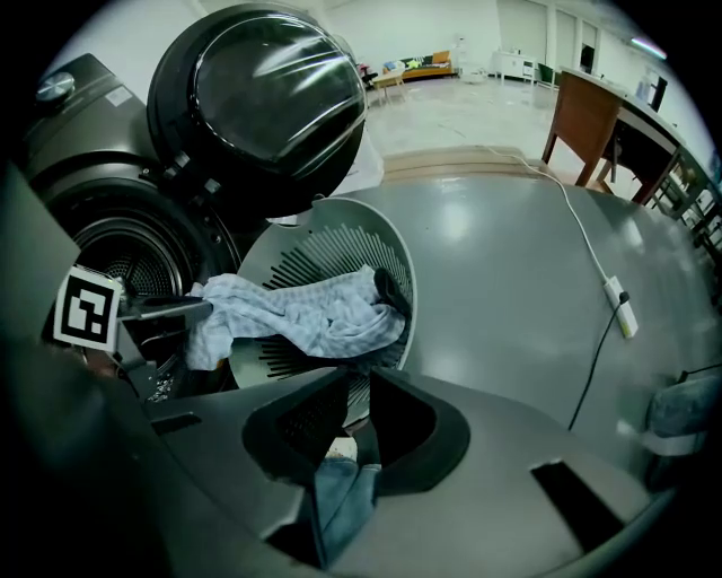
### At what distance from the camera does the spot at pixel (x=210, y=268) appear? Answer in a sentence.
The spot at pixel (x=210, y=268) has a depth from the camera of 261 mm.

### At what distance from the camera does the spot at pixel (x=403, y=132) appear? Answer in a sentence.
The spot at pixel (x=403, y=132) has a depth from the camera of 1349 mm.

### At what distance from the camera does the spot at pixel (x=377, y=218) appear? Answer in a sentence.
The spot at pixel (x=377, y=218) has a depth from the camera of 231 mm.

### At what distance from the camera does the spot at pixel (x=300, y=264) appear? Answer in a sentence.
The spot at pixel (x=300, y=264) has a depth from the camera of 398 mm.

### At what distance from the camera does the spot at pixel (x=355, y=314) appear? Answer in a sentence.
The spot at pixel (x=355, y=314) has a depth from the camera of 274 mm.

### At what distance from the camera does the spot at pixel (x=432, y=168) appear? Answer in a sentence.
The spot at pixel (x=432, y=168) has a depth from the camera of 760 mm.

